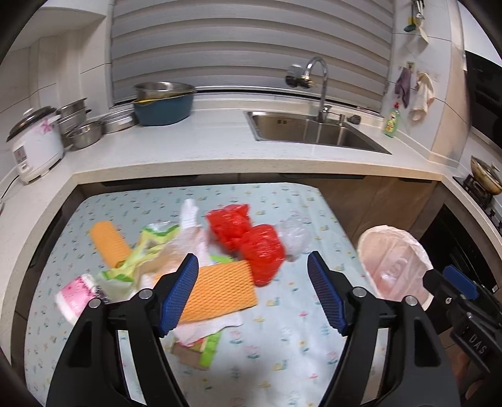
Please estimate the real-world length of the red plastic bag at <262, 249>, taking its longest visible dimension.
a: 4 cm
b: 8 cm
b
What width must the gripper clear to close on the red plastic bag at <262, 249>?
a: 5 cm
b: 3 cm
a
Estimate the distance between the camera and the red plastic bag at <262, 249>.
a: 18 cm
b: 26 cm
b
